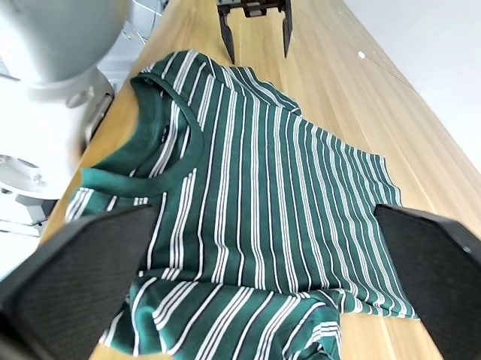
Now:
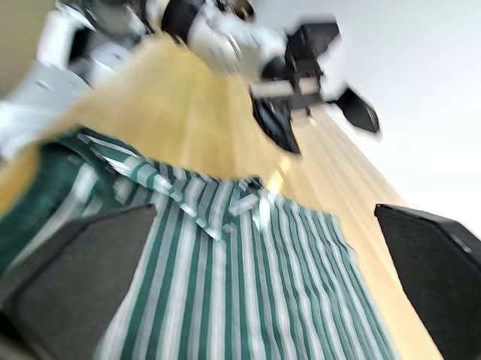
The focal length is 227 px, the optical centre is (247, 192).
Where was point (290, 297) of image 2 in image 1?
[338, 219]
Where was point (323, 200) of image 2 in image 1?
[371, 141]
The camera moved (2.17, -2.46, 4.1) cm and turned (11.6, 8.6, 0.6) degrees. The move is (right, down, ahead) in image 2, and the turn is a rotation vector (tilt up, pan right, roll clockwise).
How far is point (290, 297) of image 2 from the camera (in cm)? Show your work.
Match in image 1: (338, 219)
Lens distortion: small
Without the rotation = (338, 219) rotated by (-11.6, -8.6, -0.6) degrees = (304, 264)
Shift in y = 264 - 297 = -33 px
Pixels from centre = 264 - 192 = 72 px
Depth = (focal length * move down - pixels from centre * move ahead) / shift = (227 * (-2.46) - 72 * 4.1) / (-33) = (-558.42 - 295.2) / (-33) = -853.62 / (-33) = 25.9 cm
